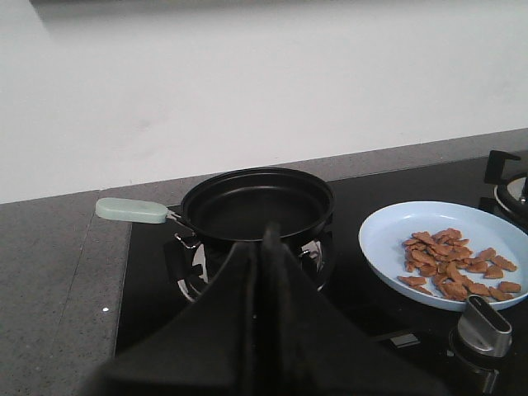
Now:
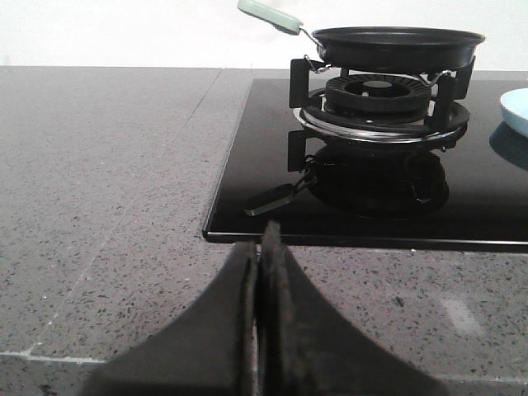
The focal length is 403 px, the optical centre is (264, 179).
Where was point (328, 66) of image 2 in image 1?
[199, 243]
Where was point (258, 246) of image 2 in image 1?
out of view
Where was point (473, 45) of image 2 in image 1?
[324, 218]
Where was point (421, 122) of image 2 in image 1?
hidden
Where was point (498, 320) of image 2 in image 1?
out of view
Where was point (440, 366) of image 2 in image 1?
out of view
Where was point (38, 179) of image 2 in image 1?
out of view
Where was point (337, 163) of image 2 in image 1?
hidden
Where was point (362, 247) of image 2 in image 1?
out of view
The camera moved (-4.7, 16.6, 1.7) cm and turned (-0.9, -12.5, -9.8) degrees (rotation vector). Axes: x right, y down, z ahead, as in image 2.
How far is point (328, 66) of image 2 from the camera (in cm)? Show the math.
In image 1: (199, 243)
Lens distortion: small
Corrected for the turn = (199, 243) rotated by (0.9, 12.5, 9.8) degrees = (278, 231)
Shift in y = 231 - 66 = 165 px
Pixels from centre = 231 - 179 = 52 px
Depth = (focal length * move down - pixels from centre * move ahead) / shift = (403 * 16.6 - 52 * 1.7) / 165 = (6689.8 - 88.4) / 165 = 6601.4 / 165 = 40.0 cm
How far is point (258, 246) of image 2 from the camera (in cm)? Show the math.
In image 1: out of view, so can't triangulate
Estimated depth ≈ 25.0 cm
